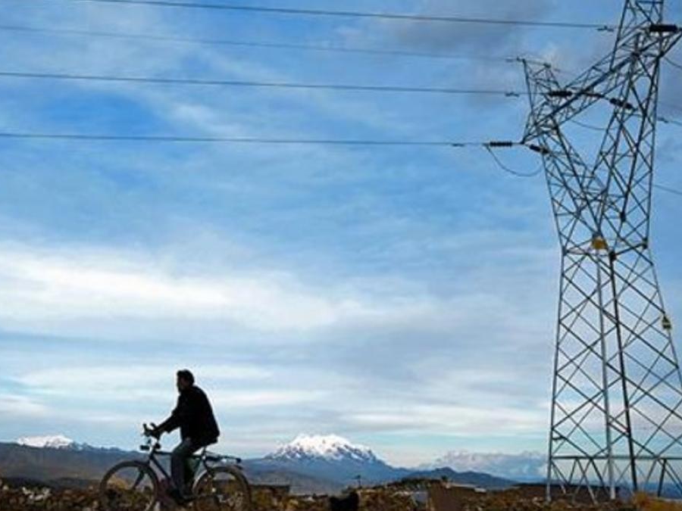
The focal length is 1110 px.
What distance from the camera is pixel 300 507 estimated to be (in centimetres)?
2330

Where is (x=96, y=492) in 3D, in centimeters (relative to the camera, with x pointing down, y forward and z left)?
(485, 2255, 500)

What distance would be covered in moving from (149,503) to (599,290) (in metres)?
26.8

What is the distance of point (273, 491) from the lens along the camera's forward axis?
26.0 m

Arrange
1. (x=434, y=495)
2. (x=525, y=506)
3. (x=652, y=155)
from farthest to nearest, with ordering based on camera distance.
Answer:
(x=652, y=155) → (x=525, y=506) → (x=434, y=495)

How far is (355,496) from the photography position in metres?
21.9

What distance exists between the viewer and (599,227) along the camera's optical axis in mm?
42263

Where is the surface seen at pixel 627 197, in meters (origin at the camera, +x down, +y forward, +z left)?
(-2.22, 42.44, -10.88)

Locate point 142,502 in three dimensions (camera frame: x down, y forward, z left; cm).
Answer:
(427, 1907, 344)

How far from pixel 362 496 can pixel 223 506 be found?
28.8 feet

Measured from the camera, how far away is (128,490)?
19.0m

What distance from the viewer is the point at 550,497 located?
38.8 metres

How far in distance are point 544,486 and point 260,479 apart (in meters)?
11.7

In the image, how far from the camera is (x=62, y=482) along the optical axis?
3764cm

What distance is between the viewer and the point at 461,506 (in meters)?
23.2

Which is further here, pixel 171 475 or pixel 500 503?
pixel 500 503

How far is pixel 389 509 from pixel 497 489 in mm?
13951

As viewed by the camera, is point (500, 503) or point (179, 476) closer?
point (179, 476)

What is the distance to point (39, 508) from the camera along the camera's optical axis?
22.5 meters

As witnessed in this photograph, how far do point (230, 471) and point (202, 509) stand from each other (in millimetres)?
741

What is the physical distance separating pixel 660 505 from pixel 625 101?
22939 millimetres

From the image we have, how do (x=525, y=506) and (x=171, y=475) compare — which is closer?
(x=171, y=475)

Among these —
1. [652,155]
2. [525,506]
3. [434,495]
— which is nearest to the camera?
[434,495]
